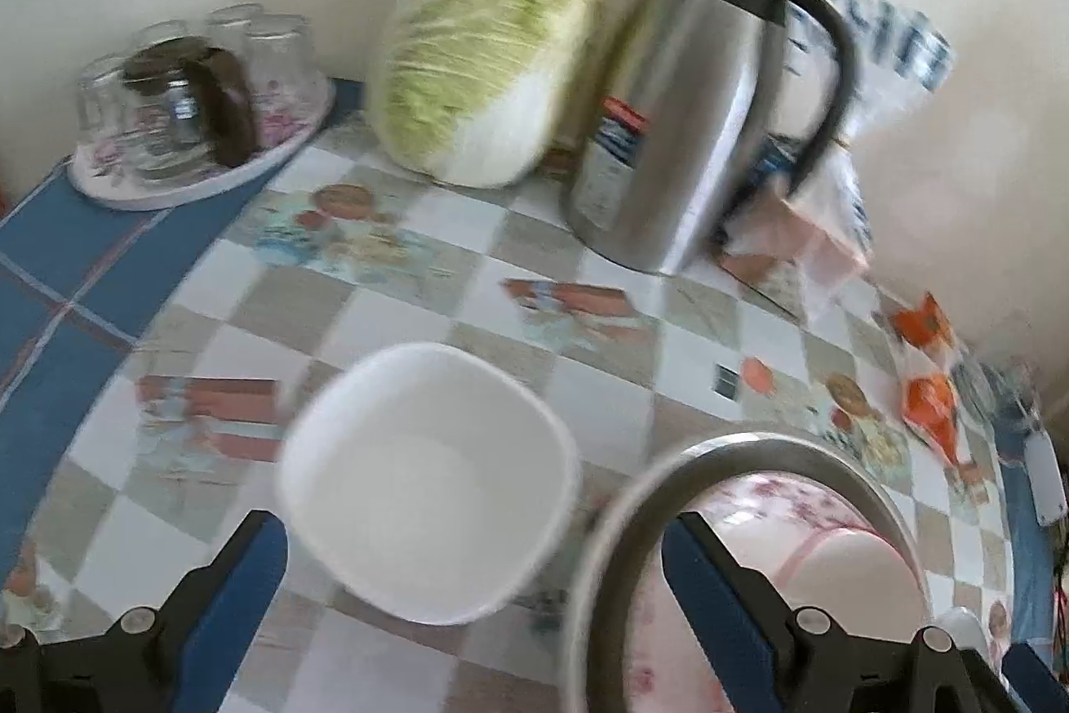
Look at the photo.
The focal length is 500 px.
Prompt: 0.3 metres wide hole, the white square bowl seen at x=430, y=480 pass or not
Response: Yes.

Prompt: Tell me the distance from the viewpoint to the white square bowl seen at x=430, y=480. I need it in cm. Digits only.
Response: 25.3

